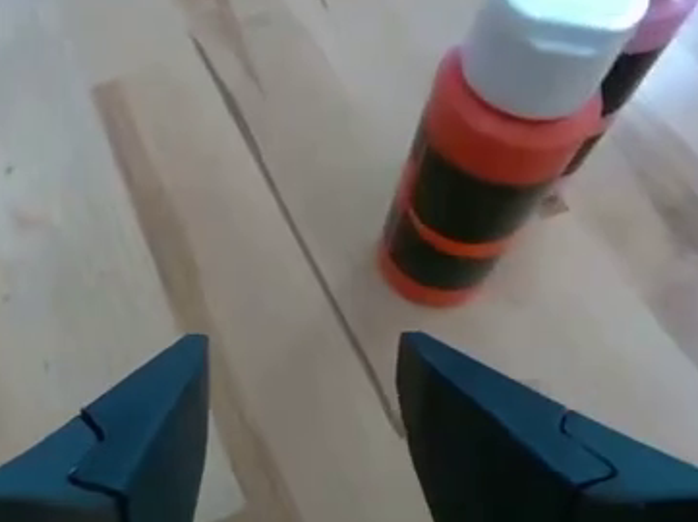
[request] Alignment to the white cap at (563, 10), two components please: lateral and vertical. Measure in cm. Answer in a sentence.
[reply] The lateral and vertical move bringing the gripper in line with the white cap at (563, 10) is 4.1 centimetres right and 5.8 centimetres up.
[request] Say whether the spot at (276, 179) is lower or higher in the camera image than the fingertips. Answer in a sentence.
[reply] In the camera image, the spot at (276, 179) appears higher than the fingertips.
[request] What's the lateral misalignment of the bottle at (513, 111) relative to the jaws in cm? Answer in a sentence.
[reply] Seen from the wrist camera, the bottle at (513, 111) is offset from the fingertips by 3.9 centimetres right.
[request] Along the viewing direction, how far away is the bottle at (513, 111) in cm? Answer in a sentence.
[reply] The estimated depth of the bottle at (513, 111) from the camera is 12.0 centimetres.
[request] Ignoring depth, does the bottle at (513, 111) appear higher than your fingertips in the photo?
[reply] Yes.
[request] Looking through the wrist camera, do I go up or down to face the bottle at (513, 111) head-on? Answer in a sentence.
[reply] For the jaws to point directly at the bottle at (513, 111), the camera frame direction is up.
